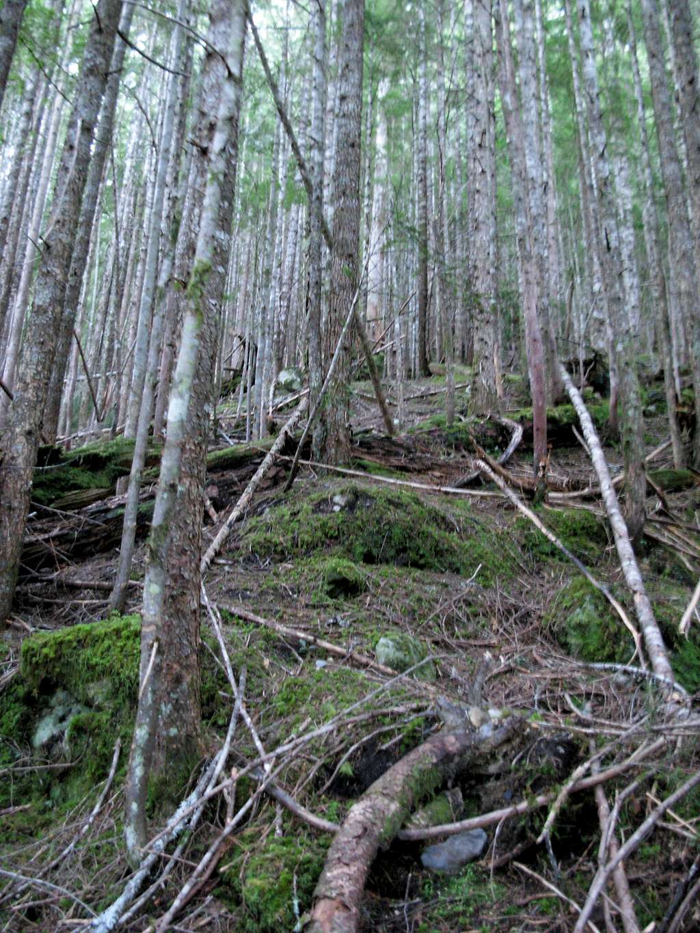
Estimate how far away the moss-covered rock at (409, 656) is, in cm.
348.4
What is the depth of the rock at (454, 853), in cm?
225.8
